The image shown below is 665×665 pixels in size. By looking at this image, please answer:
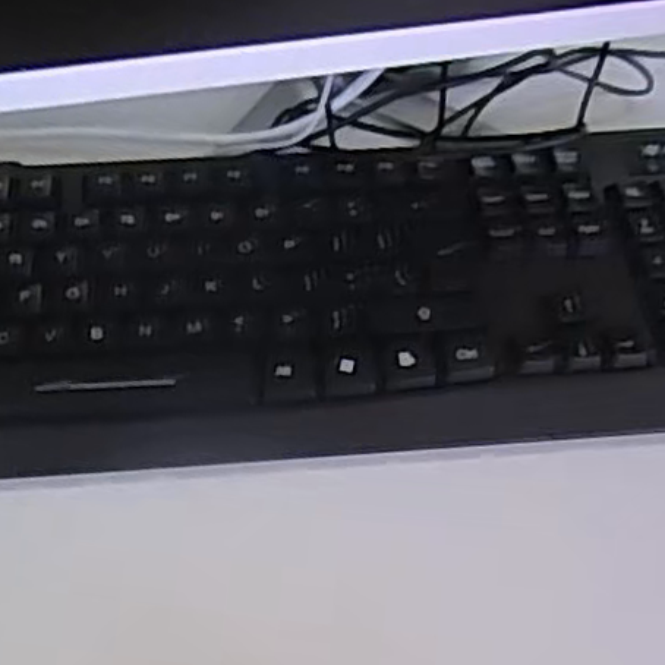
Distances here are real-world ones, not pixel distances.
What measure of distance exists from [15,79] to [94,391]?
117mm

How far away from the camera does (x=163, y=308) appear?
0.401 metres

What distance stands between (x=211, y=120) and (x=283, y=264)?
12.7cm

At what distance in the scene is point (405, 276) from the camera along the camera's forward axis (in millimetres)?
422

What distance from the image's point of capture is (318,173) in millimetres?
449

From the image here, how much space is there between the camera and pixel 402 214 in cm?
44.0

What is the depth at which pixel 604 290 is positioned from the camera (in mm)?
428

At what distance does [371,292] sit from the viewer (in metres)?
0.415

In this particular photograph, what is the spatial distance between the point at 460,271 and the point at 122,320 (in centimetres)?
14.1

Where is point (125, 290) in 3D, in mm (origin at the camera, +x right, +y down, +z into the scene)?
(-84, -17, 405)

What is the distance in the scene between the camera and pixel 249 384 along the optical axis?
0.387 meters

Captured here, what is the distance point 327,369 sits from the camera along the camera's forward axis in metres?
0.392

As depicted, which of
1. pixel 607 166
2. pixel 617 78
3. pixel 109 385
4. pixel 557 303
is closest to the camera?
pixel 109 385

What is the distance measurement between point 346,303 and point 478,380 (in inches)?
2.39

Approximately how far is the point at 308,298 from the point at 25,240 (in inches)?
4.71

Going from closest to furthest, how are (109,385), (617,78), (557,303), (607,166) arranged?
(109,385)
(557,303)
(607,166)
(617,78)

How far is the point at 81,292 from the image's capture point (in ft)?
1.318

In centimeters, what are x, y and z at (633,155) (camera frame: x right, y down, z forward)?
(13.5, -7.9, 48.0)

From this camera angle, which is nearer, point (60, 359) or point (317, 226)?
point (60, 359)

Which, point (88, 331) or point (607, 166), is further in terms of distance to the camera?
point (607, 166)

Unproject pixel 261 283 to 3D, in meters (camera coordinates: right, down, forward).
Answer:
(-0.029, -0.020, 0.413)
